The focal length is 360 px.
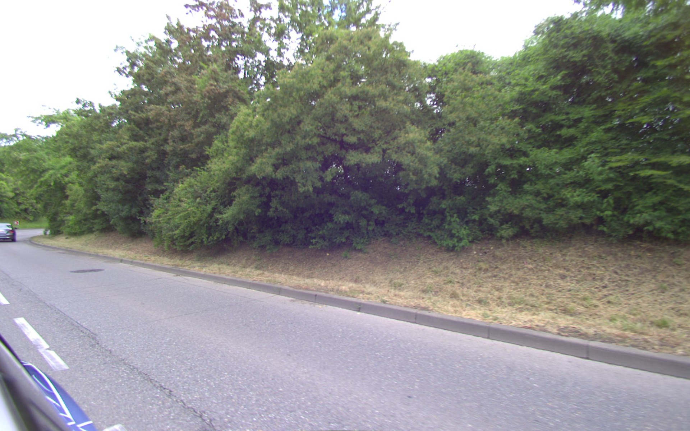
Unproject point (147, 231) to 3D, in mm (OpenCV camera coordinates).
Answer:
(-9113, 772, 17049)

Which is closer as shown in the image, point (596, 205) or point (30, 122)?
point (596, 205)

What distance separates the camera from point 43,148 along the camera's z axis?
28.6 m

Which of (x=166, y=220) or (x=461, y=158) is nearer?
(x=461, y=158)

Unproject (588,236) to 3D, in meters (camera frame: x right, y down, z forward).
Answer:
(4.42, 0.39, 6.36)

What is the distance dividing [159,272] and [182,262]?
128 cm

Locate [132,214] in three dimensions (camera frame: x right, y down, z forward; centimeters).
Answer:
(-980, 0, 1693)

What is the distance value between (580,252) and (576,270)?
1.44 feet

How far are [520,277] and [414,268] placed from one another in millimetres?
2036

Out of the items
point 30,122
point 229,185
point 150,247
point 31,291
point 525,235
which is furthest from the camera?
point 30,122

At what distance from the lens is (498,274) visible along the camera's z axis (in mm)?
6373

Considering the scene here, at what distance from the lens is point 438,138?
7.37 metres

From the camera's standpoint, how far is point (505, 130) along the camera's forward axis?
676cm

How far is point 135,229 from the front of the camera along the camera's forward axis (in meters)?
17.8

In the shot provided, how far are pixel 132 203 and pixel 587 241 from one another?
18440mm

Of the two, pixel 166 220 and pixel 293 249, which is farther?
pixel 166 220

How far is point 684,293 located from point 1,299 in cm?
1137

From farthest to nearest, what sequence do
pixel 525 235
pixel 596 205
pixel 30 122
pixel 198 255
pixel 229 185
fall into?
pixel 30 122 > pixel 198 255 > pixel 229 185 > pixel 525 235 > pixel 596 205

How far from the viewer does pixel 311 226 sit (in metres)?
10.2

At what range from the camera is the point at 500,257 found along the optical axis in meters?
6.76

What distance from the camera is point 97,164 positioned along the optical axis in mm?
17683

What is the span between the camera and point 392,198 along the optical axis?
9.33 m

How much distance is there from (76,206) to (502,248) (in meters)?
26.7
